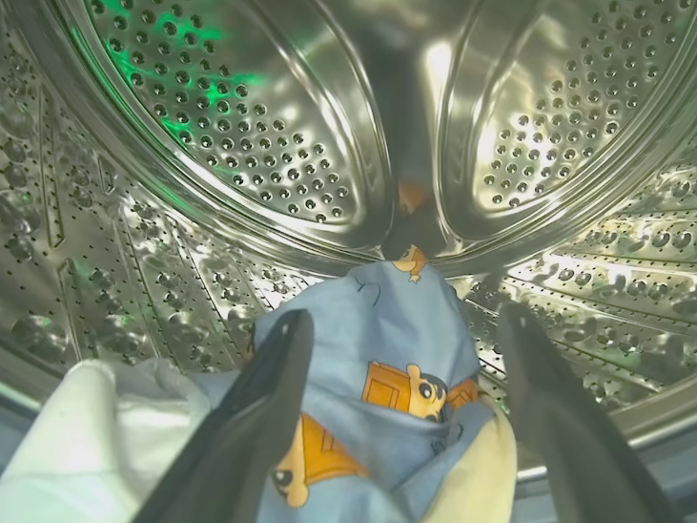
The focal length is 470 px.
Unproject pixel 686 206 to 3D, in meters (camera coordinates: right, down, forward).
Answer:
(0.239, -0.038, 0.300)

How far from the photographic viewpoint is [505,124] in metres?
0.352

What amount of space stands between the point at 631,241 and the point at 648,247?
0.60 inches

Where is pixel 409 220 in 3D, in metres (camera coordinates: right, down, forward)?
(0.053, -0.035, 0.405)

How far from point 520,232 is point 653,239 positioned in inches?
4.35

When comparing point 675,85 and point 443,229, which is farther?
point 443,229

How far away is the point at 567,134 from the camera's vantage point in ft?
1.155

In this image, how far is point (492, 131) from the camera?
1.161 ft

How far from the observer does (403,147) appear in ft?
1.184

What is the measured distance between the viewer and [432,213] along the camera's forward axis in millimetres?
398

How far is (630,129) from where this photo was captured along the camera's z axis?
0.341m

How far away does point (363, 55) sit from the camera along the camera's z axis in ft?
1.070

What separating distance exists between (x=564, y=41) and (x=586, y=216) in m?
0.142

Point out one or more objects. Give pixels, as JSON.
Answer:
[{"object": "drum", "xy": [209, 94]}]

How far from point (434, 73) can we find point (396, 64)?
28 mm

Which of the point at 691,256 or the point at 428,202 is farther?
the point at 428,202

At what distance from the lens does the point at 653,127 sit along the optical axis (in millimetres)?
334
